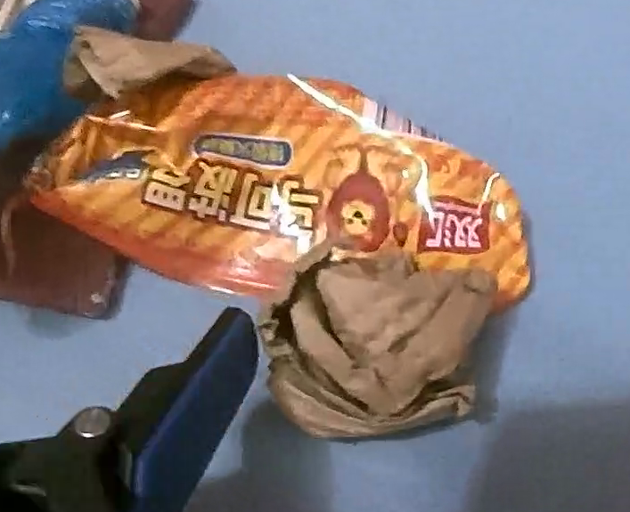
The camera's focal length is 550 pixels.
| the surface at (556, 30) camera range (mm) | 209 |
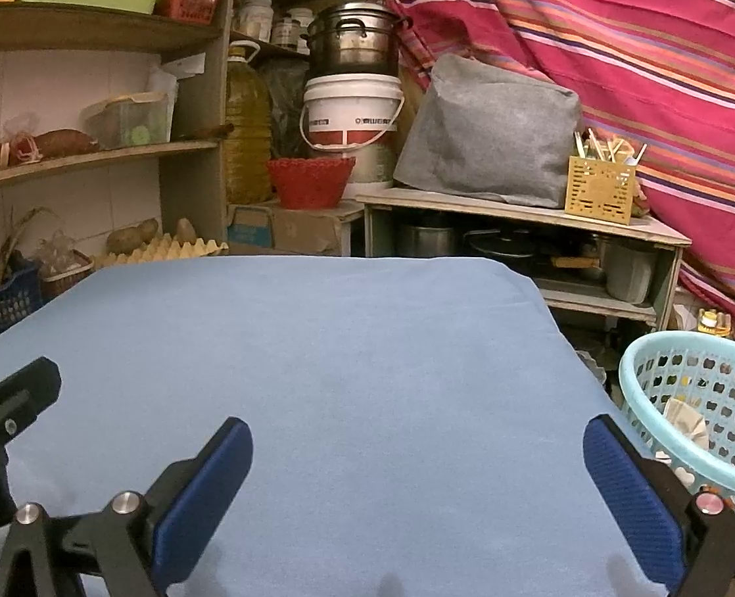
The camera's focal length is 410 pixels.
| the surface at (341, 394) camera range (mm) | 309 |
